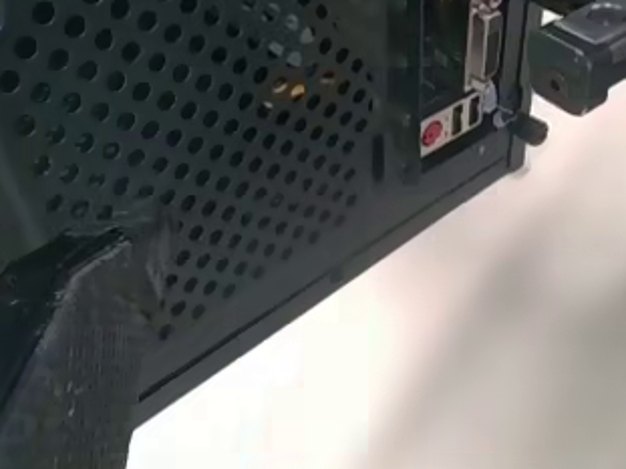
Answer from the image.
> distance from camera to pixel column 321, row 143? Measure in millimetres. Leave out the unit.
230
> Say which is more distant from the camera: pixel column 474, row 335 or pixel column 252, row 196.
pixel column 474, row 335
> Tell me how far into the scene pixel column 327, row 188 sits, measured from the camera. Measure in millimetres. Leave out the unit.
243
